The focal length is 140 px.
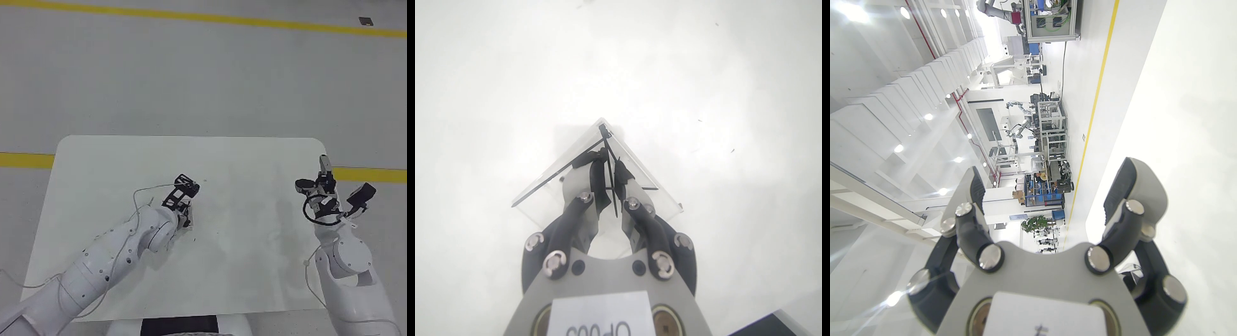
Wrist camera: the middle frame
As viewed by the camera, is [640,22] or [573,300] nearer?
[573,300]

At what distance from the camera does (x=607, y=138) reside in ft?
0.455

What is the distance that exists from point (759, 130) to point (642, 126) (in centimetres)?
11.7

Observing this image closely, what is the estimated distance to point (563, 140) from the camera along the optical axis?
0.140m

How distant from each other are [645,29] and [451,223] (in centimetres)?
27.8

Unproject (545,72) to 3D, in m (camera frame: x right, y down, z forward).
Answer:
(-0.059, -0.086, 0.129)

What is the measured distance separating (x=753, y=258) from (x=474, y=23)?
0.375 meters

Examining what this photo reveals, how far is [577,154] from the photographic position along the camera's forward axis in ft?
0.468

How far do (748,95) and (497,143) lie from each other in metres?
0.247

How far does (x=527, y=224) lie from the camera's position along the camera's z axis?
0.158m

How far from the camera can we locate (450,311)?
0.182 m

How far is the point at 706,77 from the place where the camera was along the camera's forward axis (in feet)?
0.429

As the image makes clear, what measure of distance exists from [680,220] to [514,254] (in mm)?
196

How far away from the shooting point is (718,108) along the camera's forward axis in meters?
0.136

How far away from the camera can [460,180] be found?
0.487ft

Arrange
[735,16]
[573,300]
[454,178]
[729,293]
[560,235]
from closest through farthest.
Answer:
[573,300], [560,235], [735,16], [454,178], [729,293]

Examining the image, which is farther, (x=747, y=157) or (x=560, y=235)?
(x=747, y=157)

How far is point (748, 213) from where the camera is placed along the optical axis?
0.159m

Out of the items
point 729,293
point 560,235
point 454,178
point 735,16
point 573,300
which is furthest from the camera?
point 729,293

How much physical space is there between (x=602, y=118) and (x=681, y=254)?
12.0 centimetres

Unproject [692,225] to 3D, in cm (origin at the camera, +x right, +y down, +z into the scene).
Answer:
(9.3, 6.6, 16.1)

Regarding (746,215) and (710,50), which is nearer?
(710,50)

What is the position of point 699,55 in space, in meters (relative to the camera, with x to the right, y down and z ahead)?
(0.080, -0.100, 0.127)
